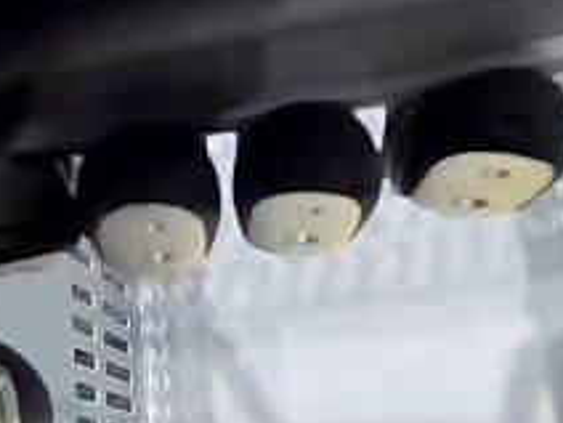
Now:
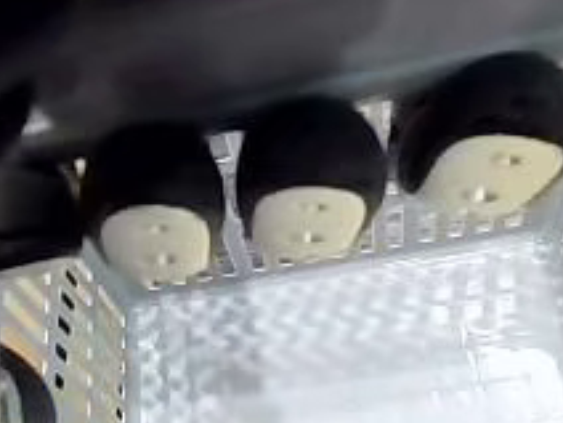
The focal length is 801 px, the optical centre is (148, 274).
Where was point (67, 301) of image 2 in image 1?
out of view
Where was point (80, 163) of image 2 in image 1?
on the gripper
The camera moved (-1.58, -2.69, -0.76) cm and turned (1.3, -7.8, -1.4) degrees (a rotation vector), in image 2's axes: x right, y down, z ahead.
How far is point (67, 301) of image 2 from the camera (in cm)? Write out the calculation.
Match in image 1: out of view, so can't triangulate
Depth by eye ≈ 35.0 cm
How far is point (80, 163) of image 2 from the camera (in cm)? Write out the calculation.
Match in image 1: it moves with the camera, so can't triangulate
Depth by eye ≈ 9.4 cm
